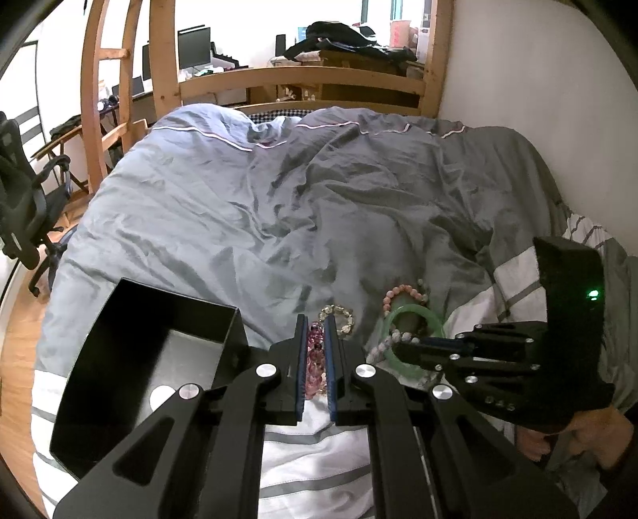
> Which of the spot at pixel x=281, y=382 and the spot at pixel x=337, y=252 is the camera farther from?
The spot at pixel x=337, y=252
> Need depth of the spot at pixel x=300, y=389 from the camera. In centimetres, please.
7.4 centimetres
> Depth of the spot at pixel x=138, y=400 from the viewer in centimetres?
15.0 centimetres
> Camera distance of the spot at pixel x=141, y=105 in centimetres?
107.4 centimetres
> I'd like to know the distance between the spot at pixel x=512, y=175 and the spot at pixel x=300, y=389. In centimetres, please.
64.9 centimetres
